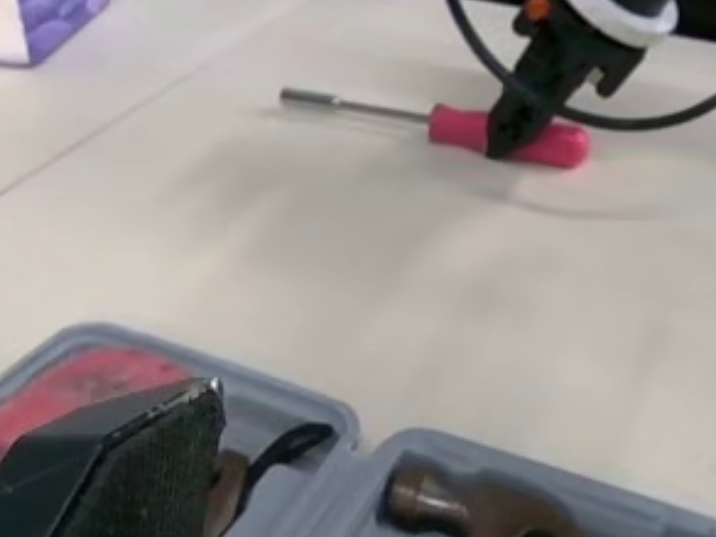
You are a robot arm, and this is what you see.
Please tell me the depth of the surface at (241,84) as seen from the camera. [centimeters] Roughly 59.3 cm from the viewpoint.
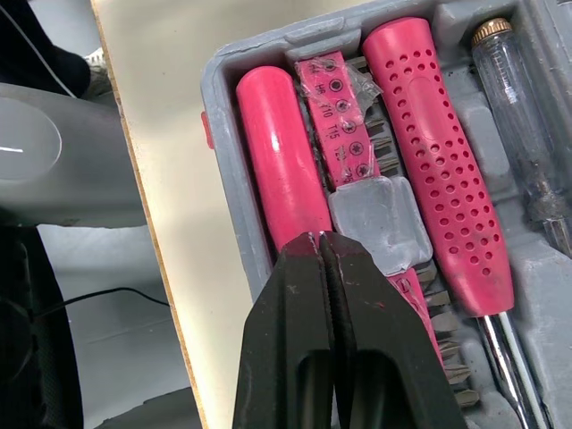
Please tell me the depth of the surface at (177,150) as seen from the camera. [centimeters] Roughly 13.7 cm from the viewpoint.
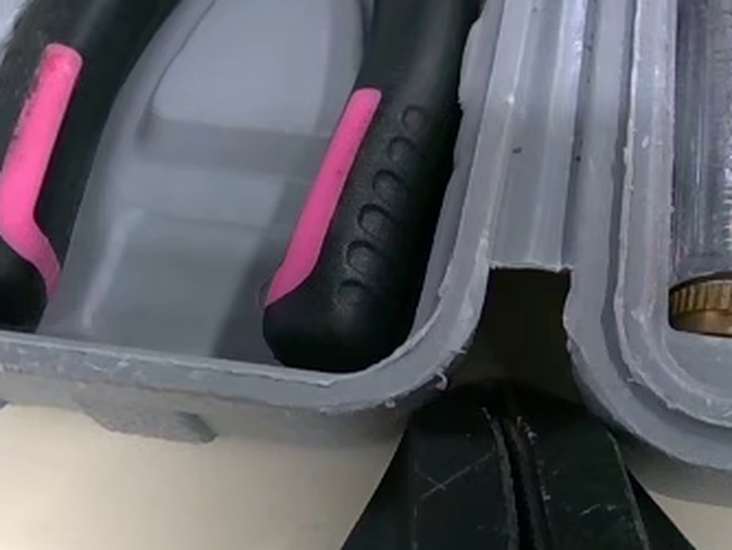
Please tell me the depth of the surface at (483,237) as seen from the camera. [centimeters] Roughly 8.0 cm from the viewpoint.
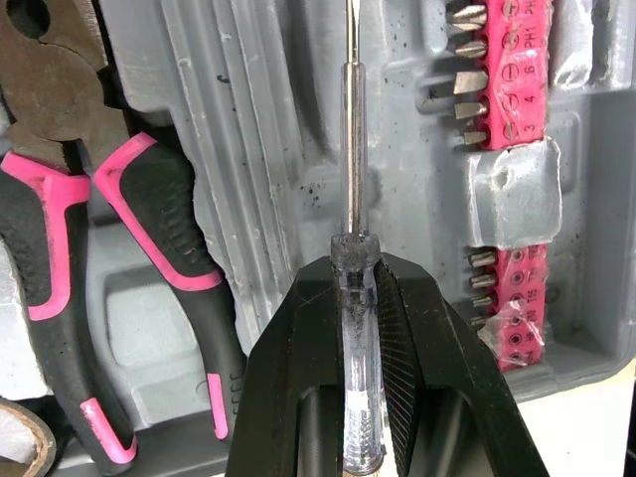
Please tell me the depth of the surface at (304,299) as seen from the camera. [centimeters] Roughly 7.6 cm from the viewpoint.
